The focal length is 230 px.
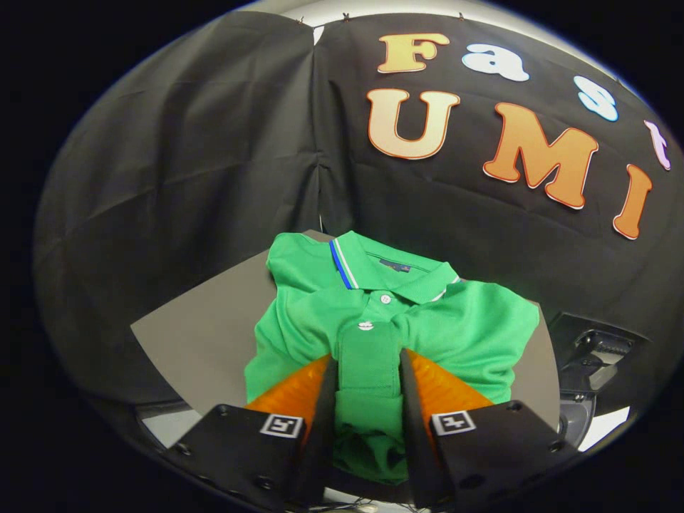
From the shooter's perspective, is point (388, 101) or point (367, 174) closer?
point (388, 101)

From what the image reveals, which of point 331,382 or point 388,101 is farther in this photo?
point 388,101

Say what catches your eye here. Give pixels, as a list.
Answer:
- green polo shirt [406,320]
- grey board [199,335]

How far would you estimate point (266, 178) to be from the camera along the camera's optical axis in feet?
2.616

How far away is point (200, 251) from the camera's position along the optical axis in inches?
27.47

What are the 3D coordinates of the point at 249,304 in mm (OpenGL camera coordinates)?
(-96, -55, -222)

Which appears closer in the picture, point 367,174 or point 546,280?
point 546,280

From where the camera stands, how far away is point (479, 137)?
57.4 centimetres

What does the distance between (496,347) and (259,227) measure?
0.882 meters

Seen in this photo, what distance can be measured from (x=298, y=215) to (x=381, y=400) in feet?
3.200

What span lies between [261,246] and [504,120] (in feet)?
3.426

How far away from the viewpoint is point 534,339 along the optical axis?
0.584 feet

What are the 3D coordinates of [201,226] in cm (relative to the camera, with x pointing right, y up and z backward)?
(-46.6, 11.8, -67.0)

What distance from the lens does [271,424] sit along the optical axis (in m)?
0.058

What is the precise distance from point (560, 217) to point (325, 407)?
871mm

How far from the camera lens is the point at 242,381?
0.482 feet

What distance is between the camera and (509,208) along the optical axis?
62.0 centimetres

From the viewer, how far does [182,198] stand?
571 mm
